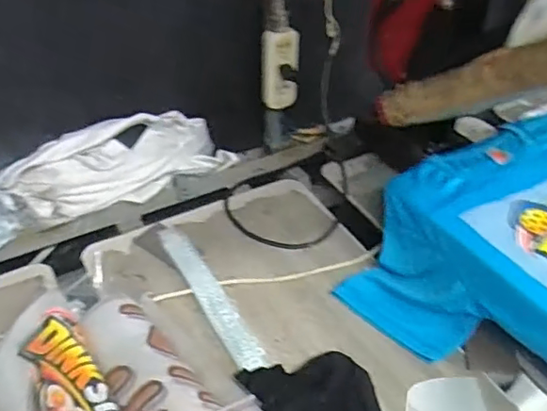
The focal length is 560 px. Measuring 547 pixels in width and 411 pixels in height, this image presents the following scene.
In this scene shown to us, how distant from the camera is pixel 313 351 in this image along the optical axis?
76.2cm

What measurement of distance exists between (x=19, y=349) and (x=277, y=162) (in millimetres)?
585

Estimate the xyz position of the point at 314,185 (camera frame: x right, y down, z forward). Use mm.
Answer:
(82, -40, 1107)

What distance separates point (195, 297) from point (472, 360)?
393 mm

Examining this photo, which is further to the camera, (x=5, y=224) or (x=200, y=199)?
(x=200, y=199)

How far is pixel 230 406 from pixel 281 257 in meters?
0.321

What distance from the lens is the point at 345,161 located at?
3.532 ft

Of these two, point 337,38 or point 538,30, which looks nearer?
point 538,30

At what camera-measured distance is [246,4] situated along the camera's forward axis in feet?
3.799

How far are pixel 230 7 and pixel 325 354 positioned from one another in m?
0.758

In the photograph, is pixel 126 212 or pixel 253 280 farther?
pixel 126 212

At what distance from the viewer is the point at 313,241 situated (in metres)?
0.914

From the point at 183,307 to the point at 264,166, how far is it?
384 millimetres

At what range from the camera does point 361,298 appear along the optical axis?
32.81 inches

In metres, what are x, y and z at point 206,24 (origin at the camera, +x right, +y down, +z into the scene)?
(-0.141, -0.381, 1.168)

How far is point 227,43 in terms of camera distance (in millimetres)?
1190

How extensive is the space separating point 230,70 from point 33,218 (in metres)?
0.523

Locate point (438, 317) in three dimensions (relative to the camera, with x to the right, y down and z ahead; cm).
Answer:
(23.2, 15.7, 79.0)

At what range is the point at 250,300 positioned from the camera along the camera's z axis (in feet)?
2.678

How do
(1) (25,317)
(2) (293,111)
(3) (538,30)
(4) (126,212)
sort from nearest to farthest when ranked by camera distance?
(3) (538,30)
(1) (25,317)
(4) (126,212)
(2) (293,111)

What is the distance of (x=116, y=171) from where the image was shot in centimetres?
94.2

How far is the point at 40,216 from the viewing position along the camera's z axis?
3.052ft

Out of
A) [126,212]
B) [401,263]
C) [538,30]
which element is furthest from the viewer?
[126,212]
